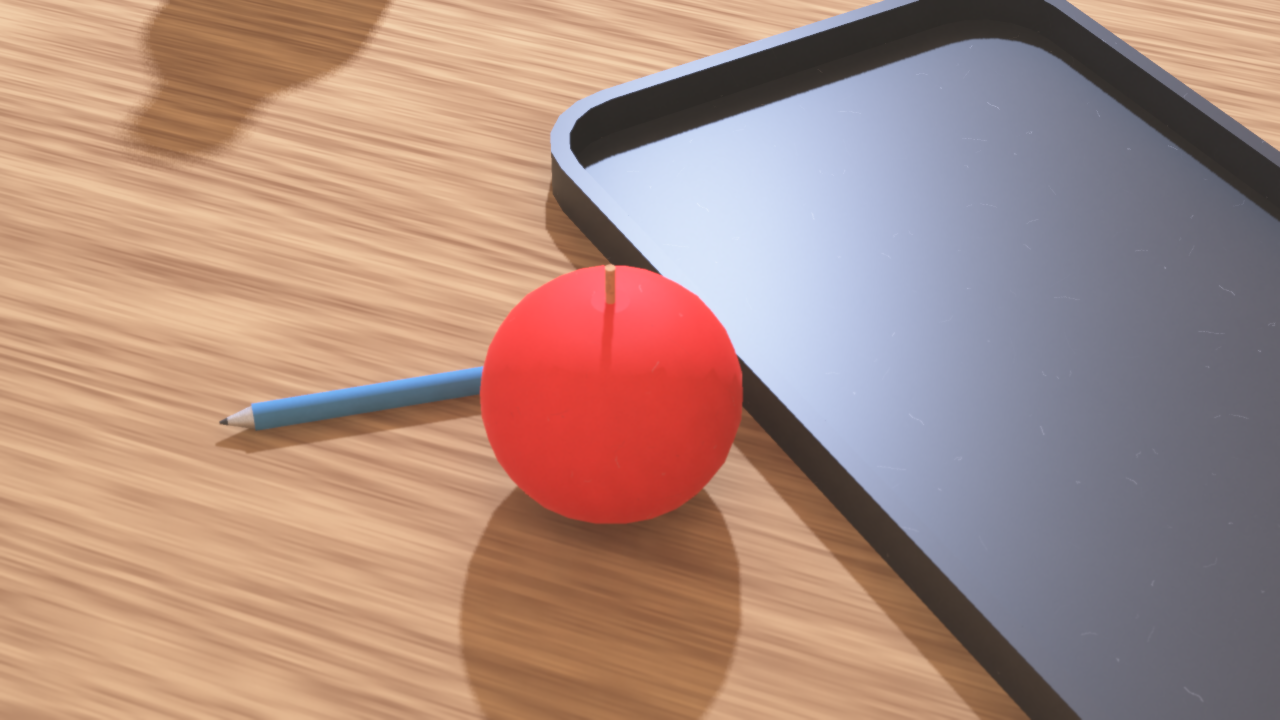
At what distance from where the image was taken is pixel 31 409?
1.838 ft

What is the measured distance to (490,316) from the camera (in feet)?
1.94

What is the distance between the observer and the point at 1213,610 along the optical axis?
0.50m

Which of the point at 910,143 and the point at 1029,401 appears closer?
the point at 1029,401

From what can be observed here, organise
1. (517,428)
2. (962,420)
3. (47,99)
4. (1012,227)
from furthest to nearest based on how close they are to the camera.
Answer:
1. (47,99)
2. (1012,227)
3. (962,420)
4. (517,428)

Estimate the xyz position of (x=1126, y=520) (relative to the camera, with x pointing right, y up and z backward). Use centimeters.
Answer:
(12.3, -4.1, -52.4)

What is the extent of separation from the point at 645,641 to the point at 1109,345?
16.7 cm

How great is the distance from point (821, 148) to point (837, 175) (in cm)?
1.5

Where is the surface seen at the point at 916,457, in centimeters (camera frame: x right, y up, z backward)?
(7.2, -2.6, -54.1)

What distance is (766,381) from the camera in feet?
1.79

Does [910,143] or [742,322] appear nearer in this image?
[742,322]

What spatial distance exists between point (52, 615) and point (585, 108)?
0.767ft

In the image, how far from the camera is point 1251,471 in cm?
53.7

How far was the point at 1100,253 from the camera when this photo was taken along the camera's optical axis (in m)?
0.61

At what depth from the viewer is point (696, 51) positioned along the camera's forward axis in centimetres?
69.6

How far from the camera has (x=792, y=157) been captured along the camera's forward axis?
2.113ft

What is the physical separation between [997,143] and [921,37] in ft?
0.21
